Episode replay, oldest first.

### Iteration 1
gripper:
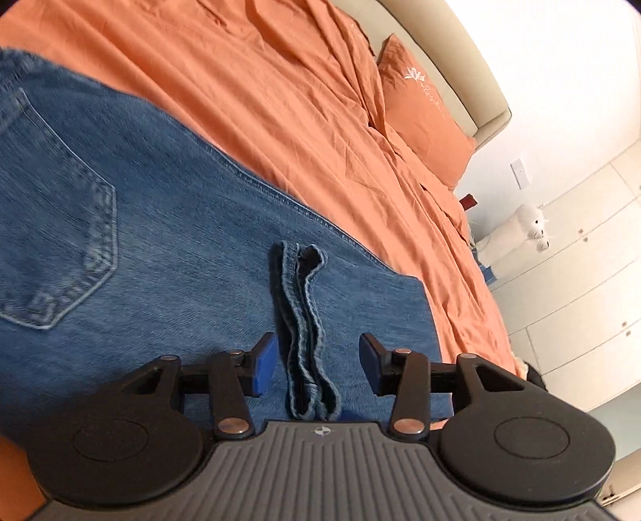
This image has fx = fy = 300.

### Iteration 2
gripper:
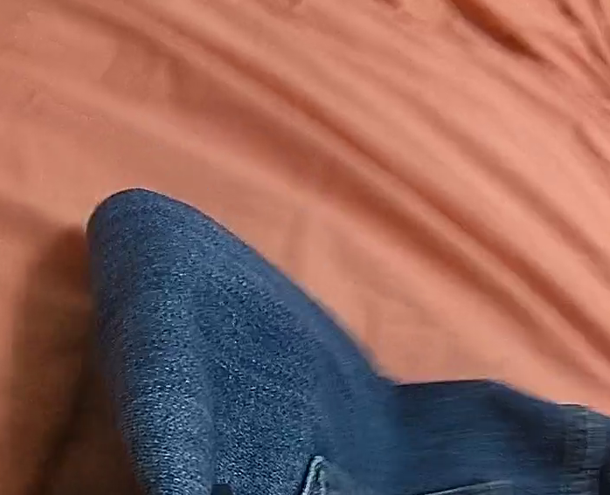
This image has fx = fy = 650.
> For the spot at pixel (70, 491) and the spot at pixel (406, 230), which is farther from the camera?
The spot at pixel (406, 230).
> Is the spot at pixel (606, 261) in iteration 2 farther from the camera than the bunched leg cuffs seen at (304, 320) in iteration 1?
Yes.
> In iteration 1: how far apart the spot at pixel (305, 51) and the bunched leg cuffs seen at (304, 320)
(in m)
0.667 metres.
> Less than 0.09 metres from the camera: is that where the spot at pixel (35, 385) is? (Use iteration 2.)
No.
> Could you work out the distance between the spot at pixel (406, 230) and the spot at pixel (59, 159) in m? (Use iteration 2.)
0.182 metres.
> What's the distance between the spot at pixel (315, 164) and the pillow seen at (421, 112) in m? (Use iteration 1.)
0.785 metres.
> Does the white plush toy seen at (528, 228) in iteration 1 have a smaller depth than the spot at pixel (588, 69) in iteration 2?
No.
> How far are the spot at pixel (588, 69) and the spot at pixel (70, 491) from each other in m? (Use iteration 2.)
0.857 metres.
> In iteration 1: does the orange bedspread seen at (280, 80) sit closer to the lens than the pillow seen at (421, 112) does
Yes.
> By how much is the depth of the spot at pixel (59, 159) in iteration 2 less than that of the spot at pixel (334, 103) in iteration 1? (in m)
0.374 metres.
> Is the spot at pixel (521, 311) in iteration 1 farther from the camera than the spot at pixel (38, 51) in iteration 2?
Yes.
